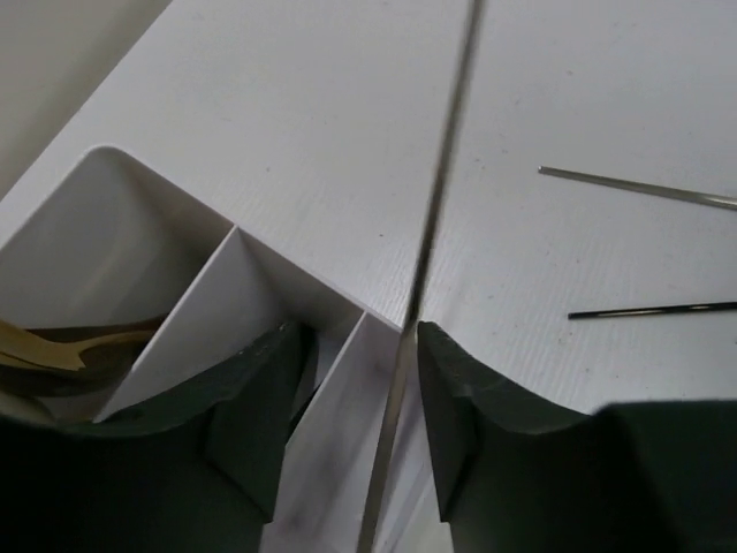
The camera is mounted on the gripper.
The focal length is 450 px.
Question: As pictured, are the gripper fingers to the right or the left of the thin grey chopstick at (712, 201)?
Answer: left

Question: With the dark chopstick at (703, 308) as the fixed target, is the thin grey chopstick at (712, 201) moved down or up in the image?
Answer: down

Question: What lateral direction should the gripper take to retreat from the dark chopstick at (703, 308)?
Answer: left

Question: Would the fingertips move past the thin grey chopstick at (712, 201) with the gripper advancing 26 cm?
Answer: Yep.

